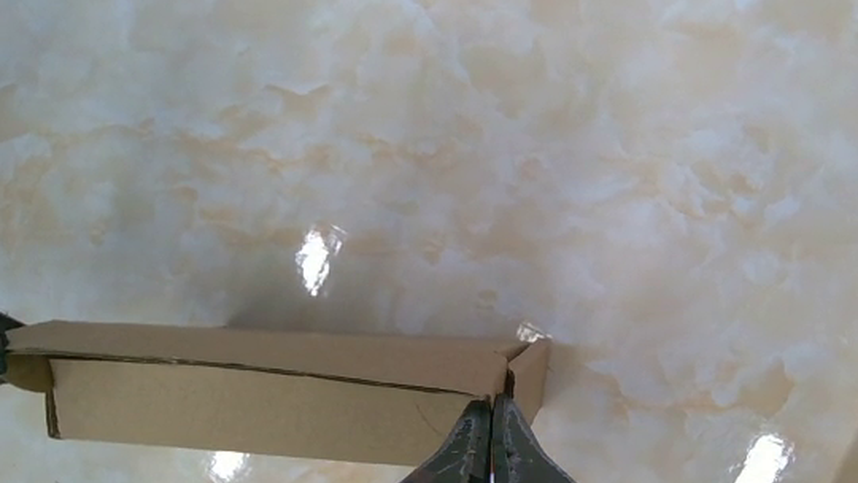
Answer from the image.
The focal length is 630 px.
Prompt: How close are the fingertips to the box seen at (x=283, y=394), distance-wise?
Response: 5.4 centimeters.

